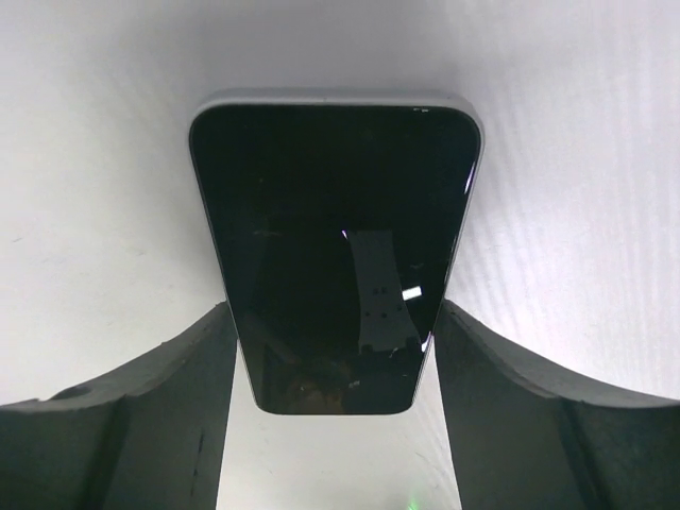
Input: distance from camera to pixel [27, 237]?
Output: 14.6 centimetres
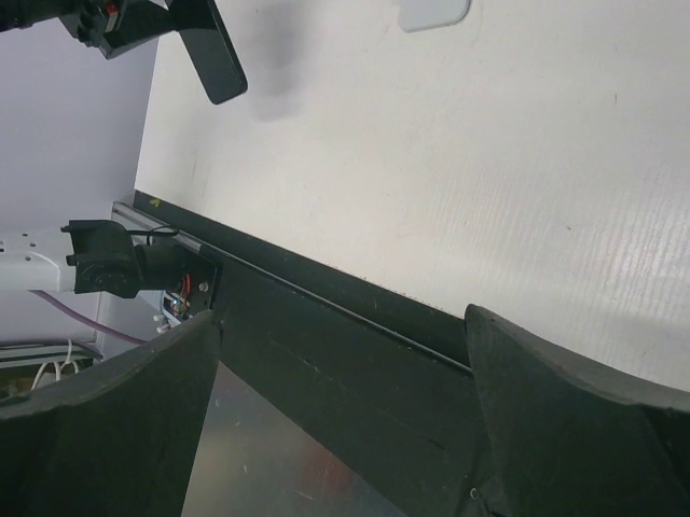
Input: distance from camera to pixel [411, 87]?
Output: 36.1 centimetres
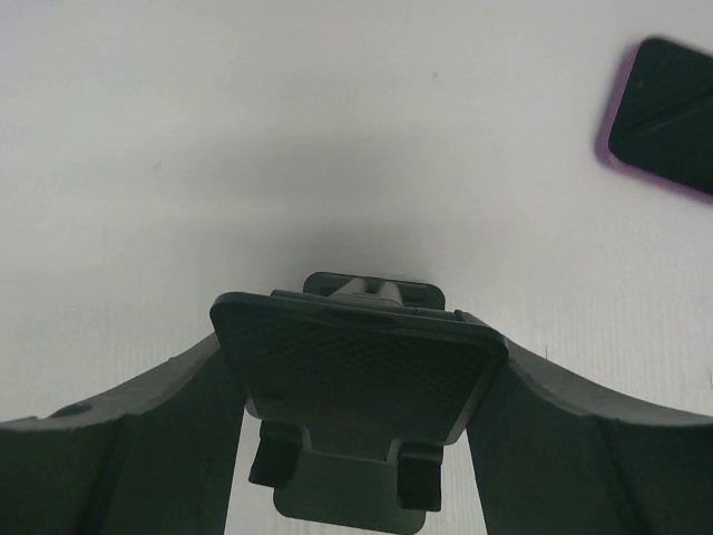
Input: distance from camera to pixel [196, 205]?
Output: 22.7 centimetres
